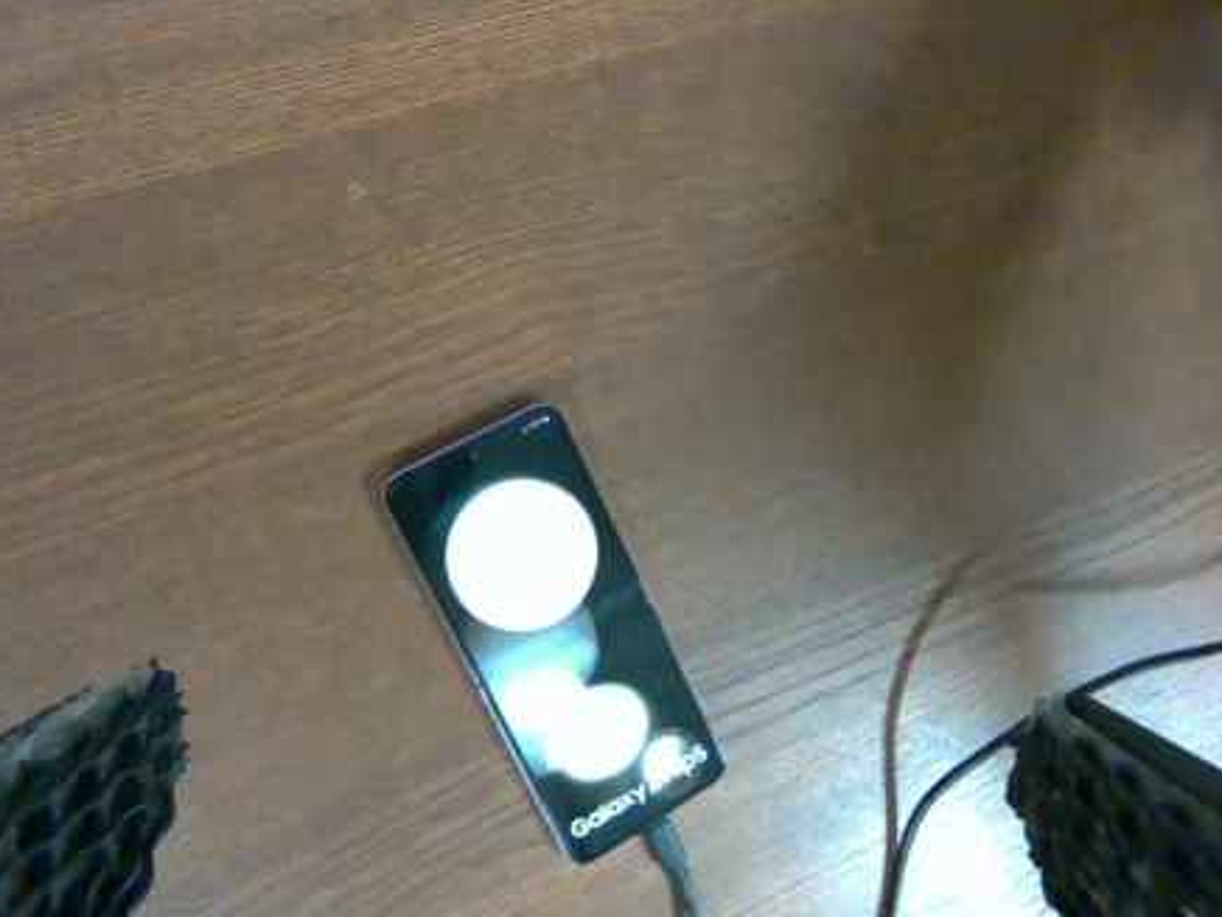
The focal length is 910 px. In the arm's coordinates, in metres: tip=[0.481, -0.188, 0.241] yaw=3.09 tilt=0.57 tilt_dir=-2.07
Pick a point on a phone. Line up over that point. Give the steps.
Phone: at (494, 506)
Going straight down, the gripper lands at: (433, 541)
Gap right in the image ≈ 0.021 m
Gap up in the image ≈ 0.013 m
Image right, in the arm's axes = (cos(yaw), sin(yaw)) = (cos(3.09), sin(3.09)) = (-0.999, 0.052)
Image up, in the arm's axes = (-sin(yaw), cos(yaw)) = (-0.052, -0.999)
Move = gap right × image right + gap up × image up = 0.021 × (-0.999, 0.052) + 0.013 × (-0.052, -0.999) = (-0.022, -0.012) m
New position = tip + move = (0.481, -0.188) + (-0.022, -0.012) = (0.459, -0.200) m
Length of the move = √((-0.022)² + (-0.012)²) = 0.025 m
Lined up before moving (within 0.02 m)? 0.025 ≥ 0.02, so no
